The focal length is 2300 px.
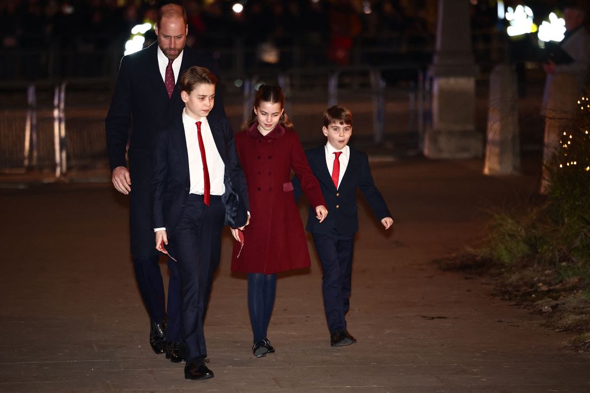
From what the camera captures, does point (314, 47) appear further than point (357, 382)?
Yes

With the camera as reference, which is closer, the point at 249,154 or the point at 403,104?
the point at 249,154

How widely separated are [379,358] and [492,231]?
22.4 feet

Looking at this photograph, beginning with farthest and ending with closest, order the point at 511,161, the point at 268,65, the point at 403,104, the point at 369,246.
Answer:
the point at 268,65
the point at 403,104
the point at 511,161
the point at 369,246

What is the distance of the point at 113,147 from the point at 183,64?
0.63 m

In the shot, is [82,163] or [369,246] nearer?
[369,246]

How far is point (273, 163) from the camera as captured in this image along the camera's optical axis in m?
13.3

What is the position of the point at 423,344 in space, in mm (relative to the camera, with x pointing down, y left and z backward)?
(876, -764, -13641)

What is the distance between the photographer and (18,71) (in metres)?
53.0

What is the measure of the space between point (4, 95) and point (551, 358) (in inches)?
1455

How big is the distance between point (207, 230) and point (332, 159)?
6.20ft

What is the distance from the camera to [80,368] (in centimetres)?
1267

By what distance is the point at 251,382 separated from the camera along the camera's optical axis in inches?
477

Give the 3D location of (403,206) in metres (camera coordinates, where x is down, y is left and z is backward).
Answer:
(0.11, -1.18, -24.95)

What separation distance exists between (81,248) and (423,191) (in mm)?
7360

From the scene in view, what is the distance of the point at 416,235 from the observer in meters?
21.4

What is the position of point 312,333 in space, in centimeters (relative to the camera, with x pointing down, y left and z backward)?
(85, -11, -1430)

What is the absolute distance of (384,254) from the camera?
19719 mm

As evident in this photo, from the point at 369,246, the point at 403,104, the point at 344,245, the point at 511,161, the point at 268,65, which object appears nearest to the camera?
the point at 344,245

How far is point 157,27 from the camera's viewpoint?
1308 cm

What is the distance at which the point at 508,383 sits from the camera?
1197 cm

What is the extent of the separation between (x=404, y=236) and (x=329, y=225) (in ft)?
24.3

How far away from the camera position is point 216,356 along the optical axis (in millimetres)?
13234
